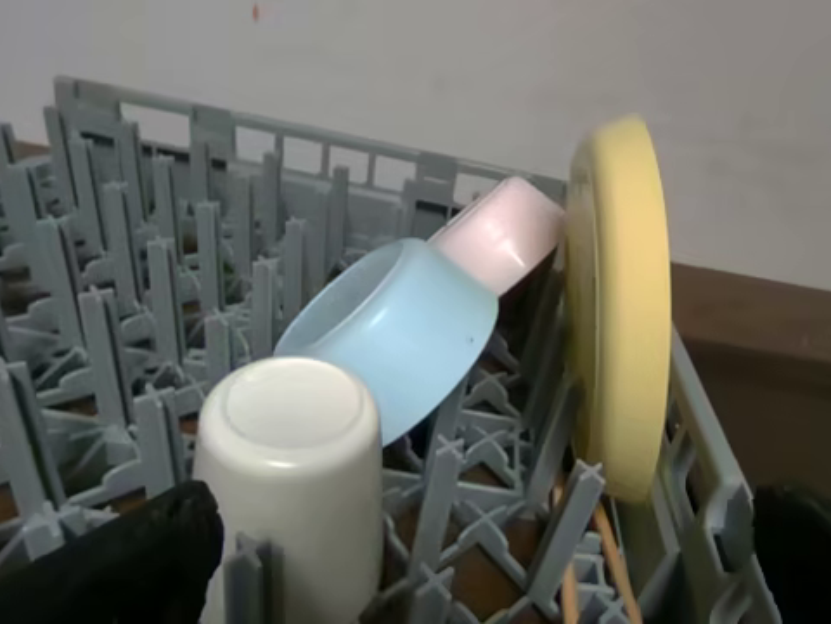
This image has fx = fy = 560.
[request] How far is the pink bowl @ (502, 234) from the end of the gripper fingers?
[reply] 25.8 cm
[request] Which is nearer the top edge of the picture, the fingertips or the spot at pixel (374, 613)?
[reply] the fingertips
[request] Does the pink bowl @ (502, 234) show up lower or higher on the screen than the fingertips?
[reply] higher
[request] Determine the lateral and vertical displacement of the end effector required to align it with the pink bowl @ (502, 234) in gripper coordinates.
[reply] right: 1.3 cm, then down: 3.6 cm
